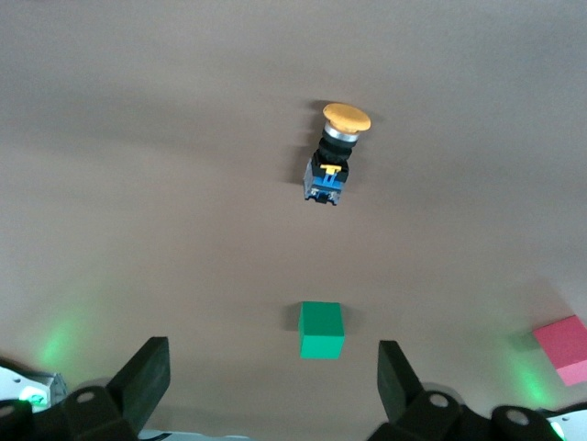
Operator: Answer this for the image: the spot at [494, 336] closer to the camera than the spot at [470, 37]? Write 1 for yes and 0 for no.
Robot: 0
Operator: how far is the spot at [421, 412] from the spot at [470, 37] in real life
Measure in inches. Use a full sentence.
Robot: From the spot at [470, 37] to the spot at [421, 412] it is 10.5 inches.
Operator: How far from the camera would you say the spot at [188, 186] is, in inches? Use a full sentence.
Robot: The z-distance from the camera to the spot at [188, 186] is 13.3 inches.
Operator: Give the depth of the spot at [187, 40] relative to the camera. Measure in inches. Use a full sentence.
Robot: The z-distance from the camera to the spot at [187, 40] is 10.2 inches.
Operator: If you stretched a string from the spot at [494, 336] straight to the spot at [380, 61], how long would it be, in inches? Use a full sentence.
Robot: In the real scene, the spot at [494, 336] and the spot at [380, 61] are separated by 17.1 inches, point to point.
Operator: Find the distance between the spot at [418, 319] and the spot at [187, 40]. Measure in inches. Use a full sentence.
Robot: The estimated distance from the spot at [187, 40] to the spot at [418, 319] is 16.6 inches.
